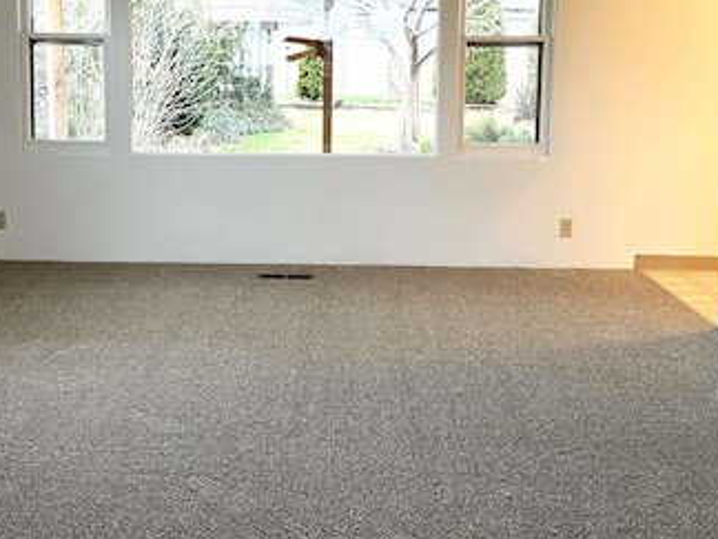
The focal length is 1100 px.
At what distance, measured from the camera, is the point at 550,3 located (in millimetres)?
6757

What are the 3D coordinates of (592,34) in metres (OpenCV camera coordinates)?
(1.41, -1.43, 6.74)

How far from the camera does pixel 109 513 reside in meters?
3.39

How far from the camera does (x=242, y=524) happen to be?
336cm

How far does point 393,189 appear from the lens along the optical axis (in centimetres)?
694

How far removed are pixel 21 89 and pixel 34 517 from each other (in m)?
3.98

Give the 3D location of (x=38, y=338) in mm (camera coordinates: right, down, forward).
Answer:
(-1537, 331, 5237)

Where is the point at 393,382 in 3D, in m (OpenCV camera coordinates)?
(0.14, 0.47, 4.73)

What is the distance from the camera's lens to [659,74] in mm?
6806

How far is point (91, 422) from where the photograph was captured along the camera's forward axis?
4.16 metres

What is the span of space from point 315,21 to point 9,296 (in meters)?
2.53

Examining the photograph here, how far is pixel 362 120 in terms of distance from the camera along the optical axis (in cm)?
697

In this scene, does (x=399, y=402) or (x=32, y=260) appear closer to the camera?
(x=399, y=402)

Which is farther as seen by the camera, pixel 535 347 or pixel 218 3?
pixel 218 3

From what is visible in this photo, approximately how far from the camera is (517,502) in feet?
11.7

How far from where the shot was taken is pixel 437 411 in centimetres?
439

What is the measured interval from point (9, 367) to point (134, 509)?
1.62 metres

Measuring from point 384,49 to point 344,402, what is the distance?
122 inches

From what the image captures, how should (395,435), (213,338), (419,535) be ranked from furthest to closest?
(213,338) → (395,435) → (419,535)

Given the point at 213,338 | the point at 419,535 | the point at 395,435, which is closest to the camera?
the point at 419,535

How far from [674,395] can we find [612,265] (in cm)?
247

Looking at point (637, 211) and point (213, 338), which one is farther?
point (637, 211)

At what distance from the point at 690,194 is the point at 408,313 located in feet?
7.25
